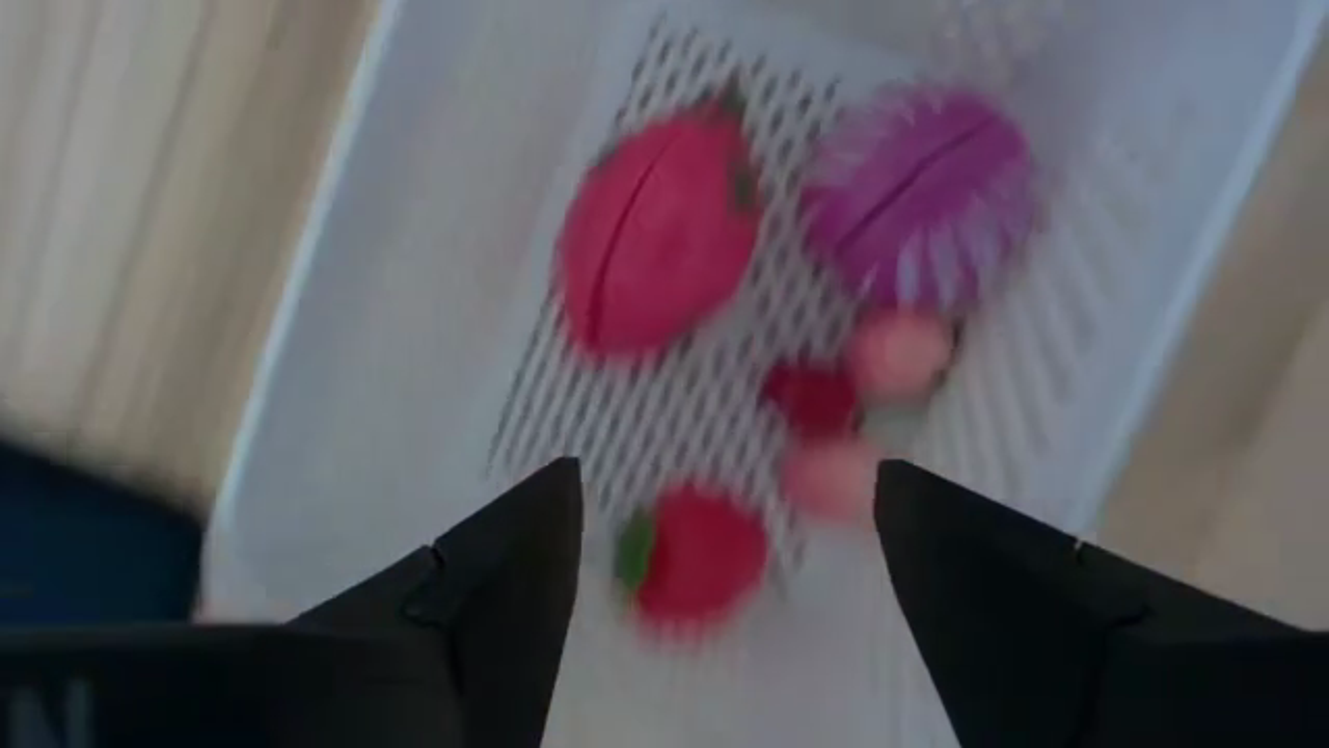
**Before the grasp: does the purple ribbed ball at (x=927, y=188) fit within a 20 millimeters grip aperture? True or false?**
False.

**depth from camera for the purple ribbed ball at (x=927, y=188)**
16 centimeters.

